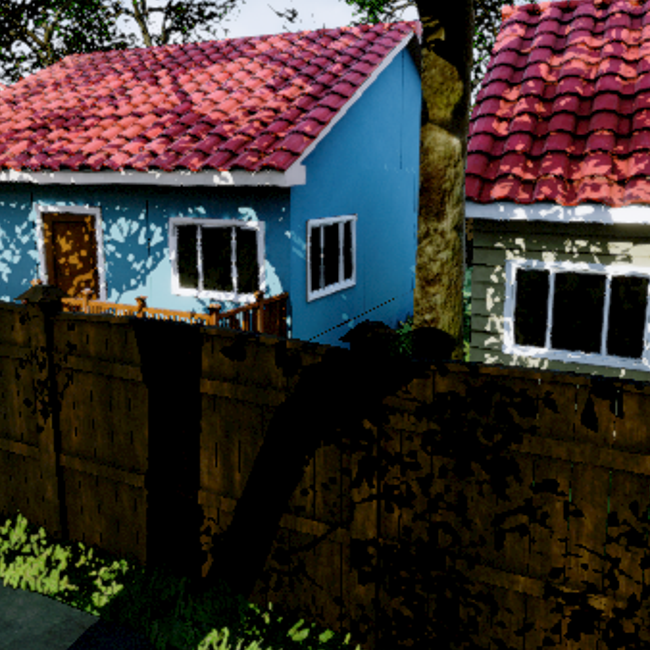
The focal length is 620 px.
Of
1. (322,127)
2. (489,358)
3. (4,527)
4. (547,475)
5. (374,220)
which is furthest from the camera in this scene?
(374,220)

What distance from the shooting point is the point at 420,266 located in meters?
5.69

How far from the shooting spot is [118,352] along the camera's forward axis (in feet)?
18.8

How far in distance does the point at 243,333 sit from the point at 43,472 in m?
2.93

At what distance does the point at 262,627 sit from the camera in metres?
5.25

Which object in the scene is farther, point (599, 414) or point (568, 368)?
point (568, 368)

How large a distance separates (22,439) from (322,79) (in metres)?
7.99

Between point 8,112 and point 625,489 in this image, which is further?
point 8,112

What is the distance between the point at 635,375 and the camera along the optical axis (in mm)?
8167

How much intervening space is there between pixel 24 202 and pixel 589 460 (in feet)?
40.2

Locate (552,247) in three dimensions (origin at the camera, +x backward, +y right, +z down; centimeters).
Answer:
(-829, 317, -110)

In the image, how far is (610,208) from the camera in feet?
24.3

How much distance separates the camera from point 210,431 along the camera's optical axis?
5.41 meters

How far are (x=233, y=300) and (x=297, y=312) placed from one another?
3.84 ft

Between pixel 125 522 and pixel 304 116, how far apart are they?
7.10 metres

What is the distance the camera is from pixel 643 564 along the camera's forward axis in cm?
394

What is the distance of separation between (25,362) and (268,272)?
15.3 feet

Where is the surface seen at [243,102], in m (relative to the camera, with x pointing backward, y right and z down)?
(-11.62, -1.55, -4.29)

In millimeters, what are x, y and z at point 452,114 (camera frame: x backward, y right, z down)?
(-5211, 1127, -1861)

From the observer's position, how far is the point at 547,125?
335 inches

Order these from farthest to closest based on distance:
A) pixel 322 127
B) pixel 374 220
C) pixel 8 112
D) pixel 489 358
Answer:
pixel 8 112 → pixel 374 220 → pixel 322 127 → pixel 489 358

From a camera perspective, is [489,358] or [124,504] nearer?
[124,504]

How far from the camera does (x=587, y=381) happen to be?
3809 mm
